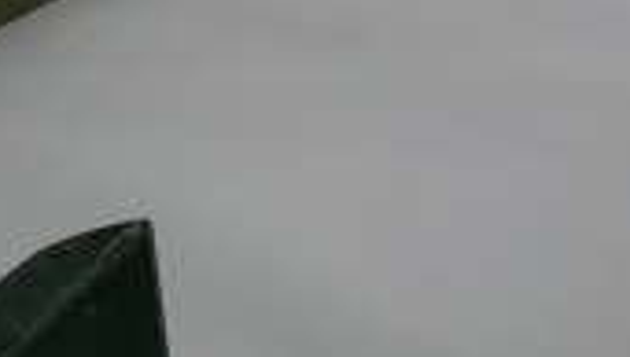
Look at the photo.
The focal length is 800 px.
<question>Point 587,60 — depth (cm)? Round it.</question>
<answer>Approximately 34 centimeters.</answer>
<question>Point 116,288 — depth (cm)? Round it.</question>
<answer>Approximately 8 centimeters.</answer>
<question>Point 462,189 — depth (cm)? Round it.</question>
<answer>Approximately 30 centimeters.</answer>
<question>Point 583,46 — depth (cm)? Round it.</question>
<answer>Approximately 35 centimeters.</answer>
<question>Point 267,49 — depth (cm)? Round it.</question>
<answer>Approximately 40 centimeters.</answer>
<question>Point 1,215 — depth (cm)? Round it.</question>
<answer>Approximately 35 centimeters.</answer>
